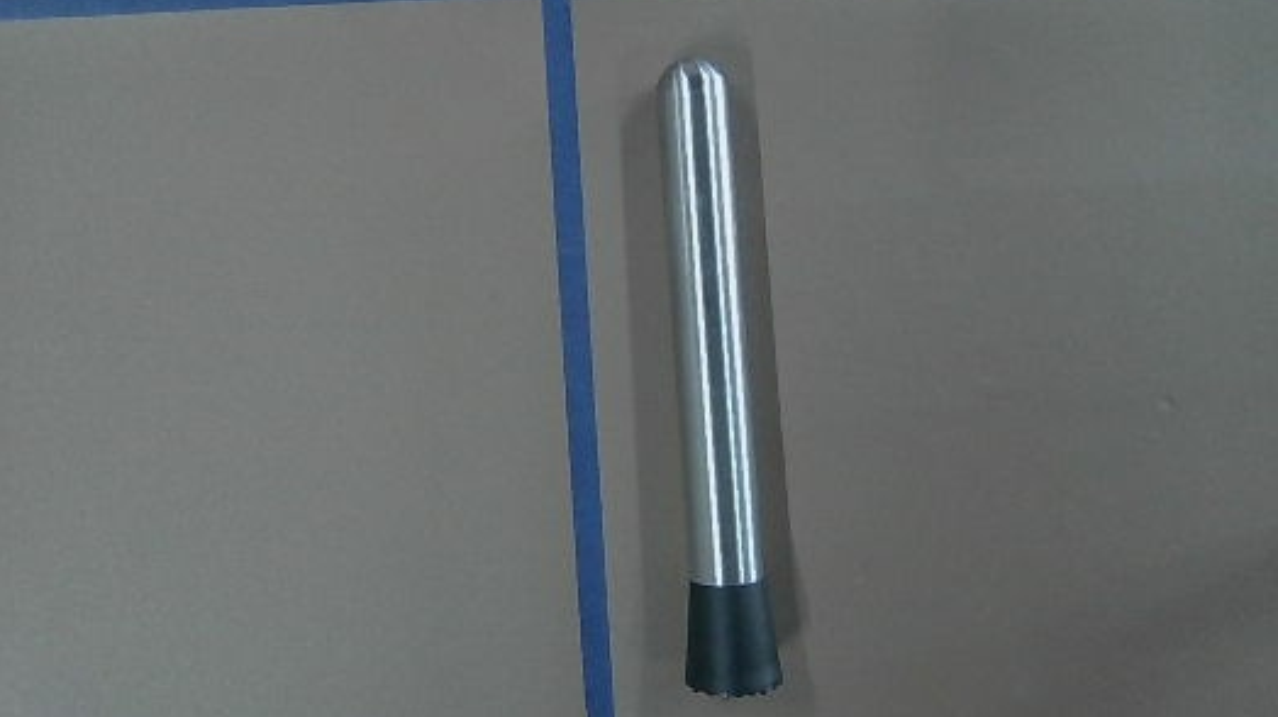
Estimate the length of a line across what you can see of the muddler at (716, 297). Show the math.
Actual size ≈ 20.8 cm
Edges: (705, 61), (735, 696)
Size in pixels = √((735 - 705)² + (696 - 61)²) = 636 px
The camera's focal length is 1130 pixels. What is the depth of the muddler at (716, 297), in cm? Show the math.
Distance from the camera = focal length · actual size / size in pixels = 1130 · 20.8 / 636 = 37.0 cm
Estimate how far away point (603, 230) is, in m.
0.39
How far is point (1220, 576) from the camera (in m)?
0.40
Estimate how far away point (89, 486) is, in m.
0.38
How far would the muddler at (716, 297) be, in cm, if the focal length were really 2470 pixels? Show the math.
Distance from the camera = focal length · actual size / size in pixels = 2470 · 20.8 / 636 = 80.8 cm
